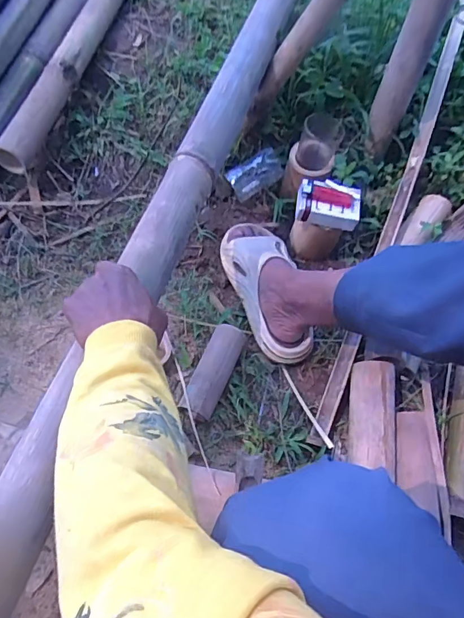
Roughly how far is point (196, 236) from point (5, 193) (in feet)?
1.21

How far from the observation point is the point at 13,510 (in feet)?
1.09

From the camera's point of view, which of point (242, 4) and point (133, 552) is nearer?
point (133, 552)

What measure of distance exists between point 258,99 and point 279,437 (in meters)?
0.58

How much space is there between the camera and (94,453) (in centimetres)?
22.1

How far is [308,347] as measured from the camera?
27.47 inches

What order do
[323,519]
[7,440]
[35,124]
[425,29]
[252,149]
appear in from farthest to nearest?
[252,149], [35,124], [425,29], [7,440], [323,519]

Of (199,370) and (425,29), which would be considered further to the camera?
(425,29)

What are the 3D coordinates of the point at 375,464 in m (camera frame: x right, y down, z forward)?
(0.195, 0.218, 0.581)

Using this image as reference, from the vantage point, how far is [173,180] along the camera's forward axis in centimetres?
54.9

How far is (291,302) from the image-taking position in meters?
0.65

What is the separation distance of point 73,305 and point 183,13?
0.83 metres

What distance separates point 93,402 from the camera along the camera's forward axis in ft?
0.90

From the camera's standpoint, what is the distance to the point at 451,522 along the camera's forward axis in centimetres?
56.9

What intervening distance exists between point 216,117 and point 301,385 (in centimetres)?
40.6

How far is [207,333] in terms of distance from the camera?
71.6cm

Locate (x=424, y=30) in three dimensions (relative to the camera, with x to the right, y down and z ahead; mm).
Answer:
(280, -397, 722)

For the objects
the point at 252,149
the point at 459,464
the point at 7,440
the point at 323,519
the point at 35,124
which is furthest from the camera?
the point at 252,149

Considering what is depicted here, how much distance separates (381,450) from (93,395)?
45.3cm

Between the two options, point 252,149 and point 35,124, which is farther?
point 252,149

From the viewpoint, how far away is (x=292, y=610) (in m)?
0.13

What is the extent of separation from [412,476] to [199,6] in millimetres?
987

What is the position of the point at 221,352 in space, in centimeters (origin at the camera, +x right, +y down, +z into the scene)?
(-1.8, 7.3, 65.7)
